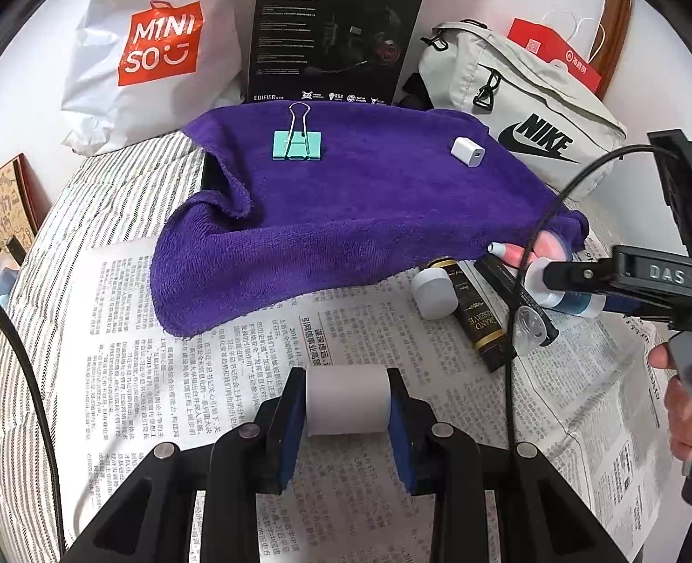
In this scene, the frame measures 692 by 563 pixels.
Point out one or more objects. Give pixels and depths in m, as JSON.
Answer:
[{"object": "mint binder clip", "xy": [298, 145], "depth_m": 0.226}, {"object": "small white roll", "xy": [347, 399], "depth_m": 0.094}, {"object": "white charger cube", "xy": [468, 151], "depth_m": 0.281}, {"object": "newspaper", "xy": [186, 353], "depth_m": 0.119}, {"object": "white cap", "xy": [433, 292], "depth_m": 0.149}]

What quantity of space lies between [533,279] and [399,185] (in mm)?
132

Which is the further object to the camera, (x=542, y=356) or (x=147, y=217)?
(x=147, y=217)

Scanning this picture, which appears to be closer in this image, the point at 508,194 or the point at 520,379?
the point at 520,379

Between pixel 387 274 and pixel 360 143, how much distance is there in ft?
0.576

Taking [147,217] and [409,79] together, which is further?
[409,79]

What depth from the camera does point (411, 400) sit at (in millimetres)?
88

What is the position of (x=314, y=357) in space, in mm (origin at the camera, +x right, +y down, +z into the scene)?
(-15, 36, 132)

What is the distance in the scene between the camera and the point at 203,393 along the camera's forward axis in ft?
0.359

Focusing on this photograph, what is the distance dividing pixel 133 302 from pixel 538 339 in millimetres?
238

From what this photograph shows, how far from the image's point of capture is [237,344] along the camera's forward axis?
0.422ft

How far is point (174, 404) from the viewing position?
0.103 metres

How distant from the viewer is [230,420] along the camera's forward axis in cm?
10.5

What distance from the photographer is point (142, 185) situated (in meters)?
0.196

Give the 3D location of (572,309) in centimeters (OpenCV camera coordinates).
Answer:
(17.0, 1.7, 16.5)

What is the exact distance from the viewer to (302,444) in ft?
0.341

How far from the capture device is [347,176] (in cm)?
22.6

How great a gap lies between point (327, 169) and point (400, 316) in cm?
14.2
